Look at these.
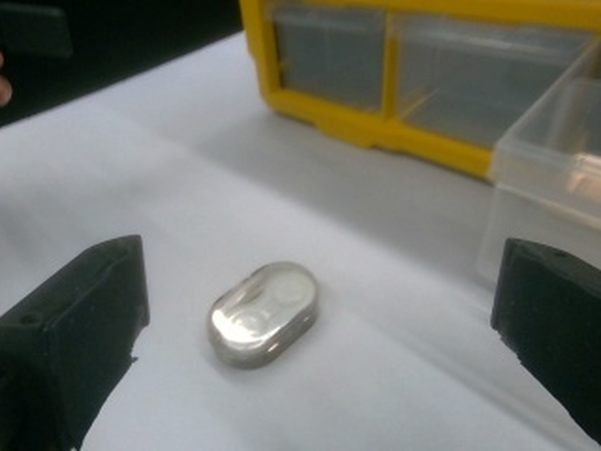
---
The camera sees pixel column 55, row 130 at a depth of 41.9 cm.
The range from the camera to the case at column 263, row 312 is 20.5 cm.
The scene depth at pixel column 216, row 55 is 54.5 cm.
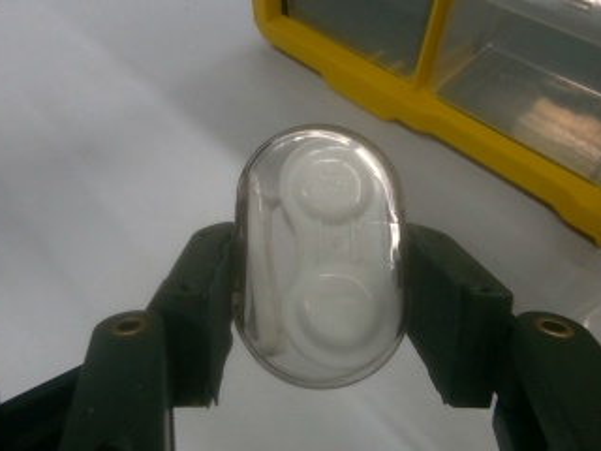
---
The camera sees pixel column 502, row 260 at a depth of 21.3 cm.
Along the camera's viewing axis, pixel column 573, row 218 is 21.1 cm out.
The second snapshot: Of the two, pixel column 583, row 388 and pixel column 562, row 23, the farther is pixel column 562, row 23.
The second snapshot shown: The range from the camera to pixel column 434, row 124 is 24.2 cm.
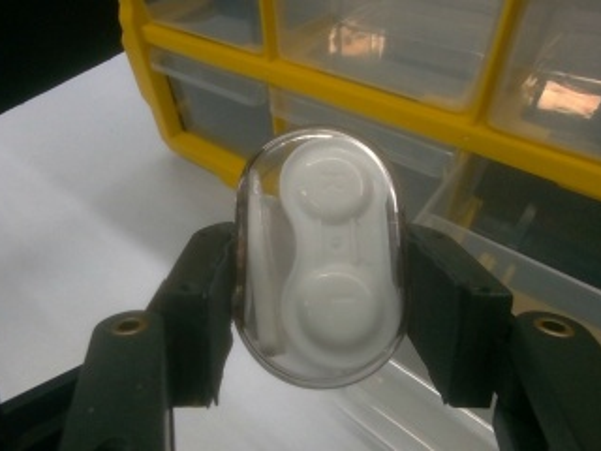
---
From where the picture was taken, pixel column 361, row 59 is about 20.8 cm away.
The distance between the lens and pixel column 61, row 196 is 34.8 cm.
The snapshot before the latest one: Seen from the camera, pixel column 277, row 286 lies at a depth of 8.0 cm.
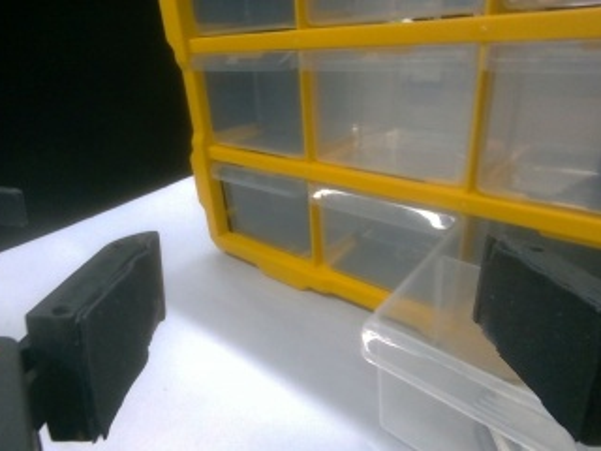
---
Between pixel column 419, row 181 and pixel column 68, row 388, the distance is 24.2 cm.
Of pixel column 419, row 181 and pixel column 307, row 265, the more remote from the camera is pixel column 307, row 265.
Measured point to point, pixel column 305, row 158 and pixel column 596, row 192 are 18.5 cm apart.
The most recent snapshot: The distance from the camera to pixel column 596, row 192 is 20.7 cm.
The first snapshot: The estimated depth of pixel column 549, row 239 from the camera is 16.5 cm.
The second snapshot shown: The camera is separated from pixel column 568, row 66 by 18.8 cm.
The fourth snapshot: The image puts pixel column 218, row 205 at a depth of 41.7 cm.
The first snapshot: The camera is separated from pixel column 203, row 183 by 32.6 cm.
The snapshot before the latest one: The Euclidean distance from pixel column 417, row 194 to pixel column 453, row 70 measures 7.7 cm.
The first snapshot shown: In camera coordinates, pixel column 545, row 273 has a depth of 8.0 cm.
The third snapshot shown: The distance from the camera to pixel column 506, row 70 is 16.8 cm.
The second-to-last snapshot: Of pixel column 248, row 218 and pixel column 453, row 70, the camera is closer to pixel column 248, row 218.
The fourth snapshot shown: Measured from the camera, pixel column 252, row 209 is 39.7 cm away.
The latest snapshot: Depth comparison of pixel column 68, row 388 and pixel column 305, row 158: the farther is pixel column 305, row 158.
